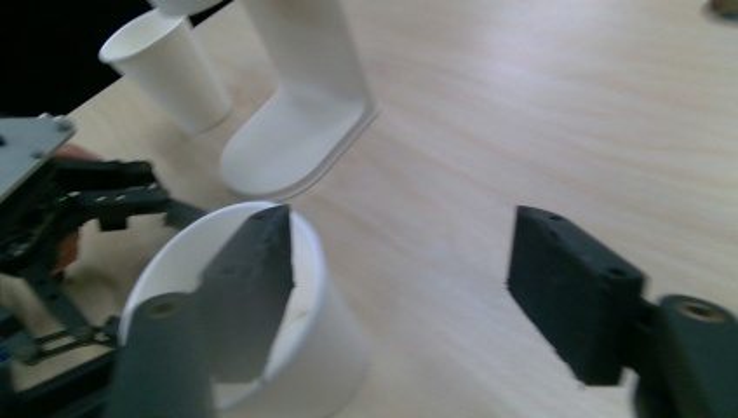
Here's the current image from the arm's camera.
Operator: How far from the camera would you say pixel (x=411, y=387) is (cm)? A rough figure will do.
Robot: 18
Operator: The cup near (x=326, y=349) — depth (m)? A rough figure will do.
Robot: 0.15
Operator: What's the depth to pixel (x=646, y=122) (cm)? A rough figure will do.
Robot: 23
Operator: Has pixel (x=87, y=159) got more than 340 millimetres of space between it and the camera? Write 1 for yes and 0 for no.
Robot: 0
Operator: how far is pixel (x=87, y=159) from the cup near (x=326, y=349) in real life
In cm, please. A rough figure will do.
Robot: 20
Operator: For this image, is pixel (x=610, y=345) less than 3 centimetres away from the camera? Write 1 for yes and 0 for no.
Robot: 0
